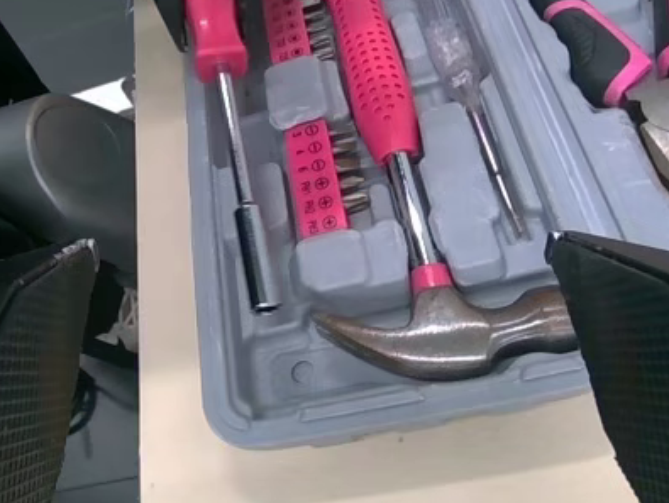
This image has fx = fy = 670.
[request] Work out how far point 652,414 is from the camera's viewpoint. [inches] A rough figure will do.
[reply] 3
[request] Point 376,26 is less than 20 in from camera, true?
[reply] Yep
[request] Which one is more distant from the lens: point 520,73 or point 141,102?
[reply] point 141,102
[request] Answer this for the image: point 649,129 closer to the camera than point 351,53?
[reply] Yep
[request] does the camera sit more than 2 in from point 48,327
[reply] Yep
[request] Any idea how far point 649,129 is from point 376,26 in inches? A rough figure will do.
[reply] 4
